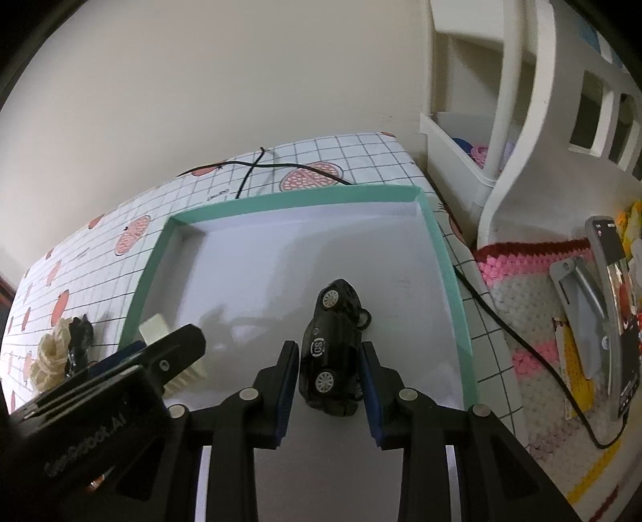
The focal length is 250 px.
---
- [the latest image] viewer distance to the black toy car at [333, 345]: 11.4 centimetres
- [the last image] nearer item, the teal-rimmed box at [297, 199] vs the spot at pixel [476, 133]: the teal-rimmed box at [297, 199]
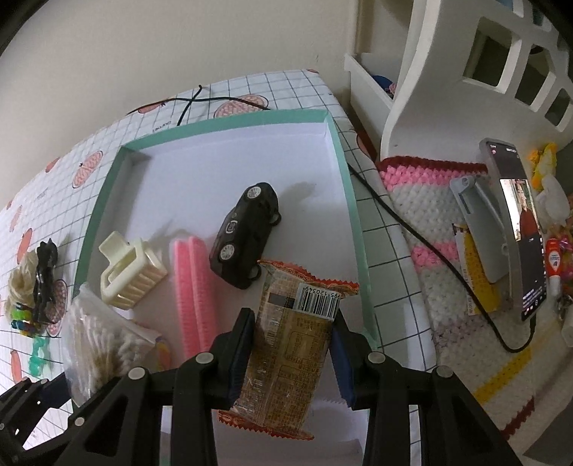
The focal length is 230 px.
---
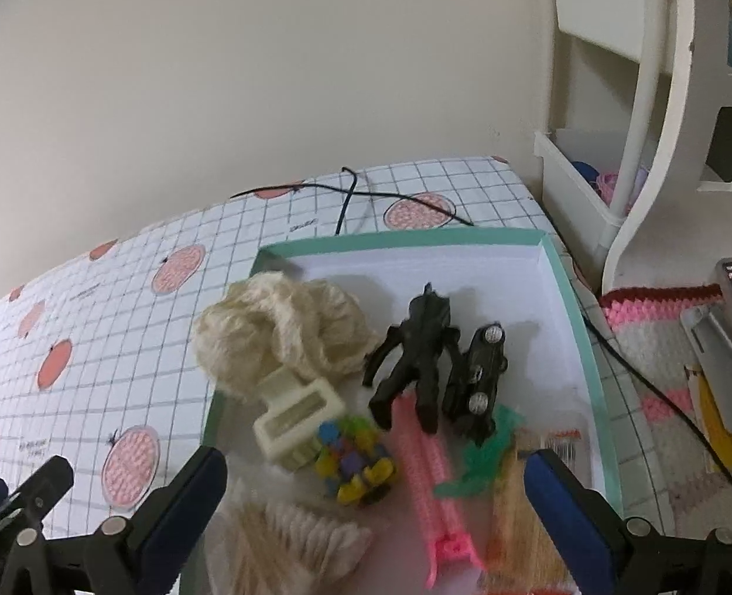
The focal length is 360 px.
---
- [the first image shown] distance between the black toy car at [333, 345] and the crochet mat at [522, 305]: 15.2 centimetres
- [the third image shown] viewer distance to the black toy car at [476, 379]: 18.0 centimetres
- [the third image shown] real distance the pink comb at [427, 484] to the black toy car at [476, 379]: 6.0 centimetres
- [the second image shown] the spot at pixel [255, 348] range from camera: 9.9 centimetres
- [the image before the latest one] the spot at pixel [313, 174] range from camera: 19.6 centimetres
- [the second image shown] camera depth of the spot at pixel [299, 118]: 20.7 centimetres
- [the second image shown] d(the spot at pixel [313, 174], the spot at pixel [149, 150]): 18.3 centimetres
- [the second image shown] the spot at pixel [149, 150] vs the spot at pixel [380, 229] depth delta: 4.2 centimetres
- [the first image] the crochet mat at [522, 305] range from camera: 14.6 centimetres
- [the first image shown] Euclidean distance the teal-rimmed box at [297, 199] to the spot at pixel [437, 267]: 12.0 centimetres
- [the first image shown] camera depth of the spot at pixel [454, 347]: 12.6 centimetres
